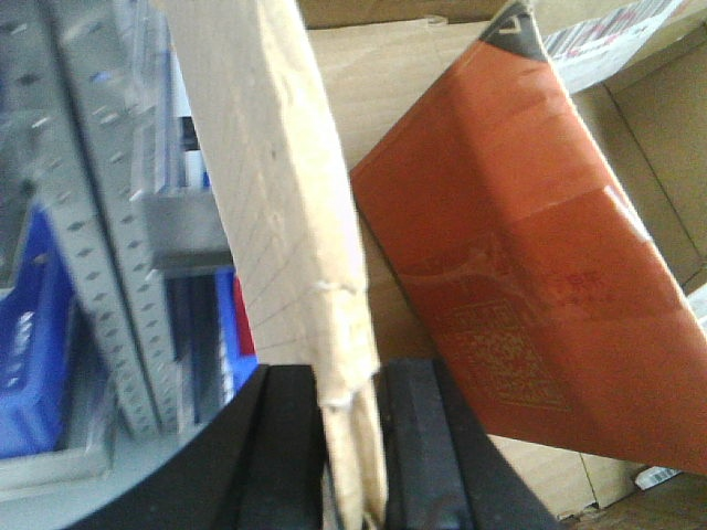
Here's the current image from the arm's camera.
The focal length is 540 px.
Operator: Order point x=102, y=303 and point x=80, y=169 by distance to the camera: which is closest?
1: point x=80, y=169
2: point x=102, y=303
Robot: 1: point x=80, y=169
Operator: Which of point x=372, y=33 and point x=255, y=394 is at the front, depth-wise?
1: point x=372, y=33
2: point x=255, y=394
Robot: 2: point x=255, y=394
Operator: Find the distance between point x=49, y=25 and the camera.
1: 0.358m
2: 0.563m
Robot: 1: 0.358m
Operator: Which is the more faraway one, point x=436, y=373 or point x=235, y=251?
1: point x=235, y=251
2: point x=436, y=373
Robot: 1: point x=235, y=251
Operator: dist point x=235, y=251 to point x=80, y=169?
1: 0.337m
2: 1.434m
3: 0.695m
Robot: 1: 0.337m
